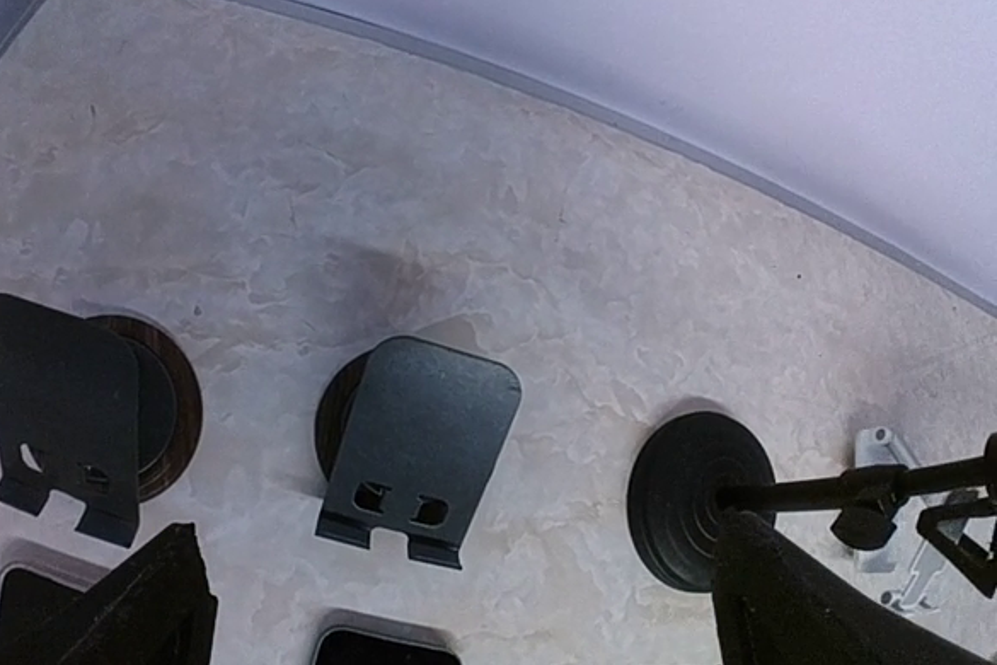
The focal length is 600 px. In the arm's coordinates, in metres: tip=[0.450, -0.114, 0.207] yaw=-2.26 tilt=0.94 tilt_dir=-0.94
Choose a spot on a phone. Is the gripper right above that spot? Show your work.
Phone: pixel (346, 648)
Where the gripper would land: (335, 542)
Offset right in the image ≈ 0.007 m
Offset up in the image ≈ -0.053 m
Image right, in the arm's axes = (cos(yaw), sin(yaw)) = (cos(-2.26), sin(-2.26)) = (-0.636, -0.772)
Image up, in the arm's axes = (-sin(yaw), cos(yaw)) = (0.772, -0.636)
Move = offset right * image right + offset up * image up = 0.007 * (-0.636, -0.772) + (-0.053) * (0.772, -0.636) = (-0.045, 0.028) m
New position = tip + move = (0.450, -0.114) + (-0.045, 0.028) = (0.405, -0.086) m
Distance to move = sqrt((-0.045)^2 + 0.028^2) = 0.053 m
Lined up (within 0.02 m)? 0.053 >= 0.02, so no
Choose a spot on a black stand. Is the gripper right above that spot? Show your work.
Black stand: pixel (94, 398)
Where the gripper would land: (335, 542)
Offset right in the image ≈ -0.097 m
Offset up in the image ≈ 0.044 m
Image right, in the arm's axes = (cos(yaw), sin(yaw)) = (cos(-2.26), sin(-2.26)) = (-0.636, -0.772)
Image up, in the arm's axes = (-sin(yaw), cos(yaw)) = (0.772, -0.636)
Move = offset right * image right + offset up * image up = -0.097 * (-0.636, -0.772) + 0.044 * (0.772, -0.636) = (0.096, 0.047) m
New position = tip + move = (0.450, -0.114) + (0.096, 0.047) = (0.546, -0.067) m
Distance to move = sqrt(0.096^2 + 0.047^2) = 0.107 m
Lined up (within 0.02 m)? 0.107 >= 0.02, so no
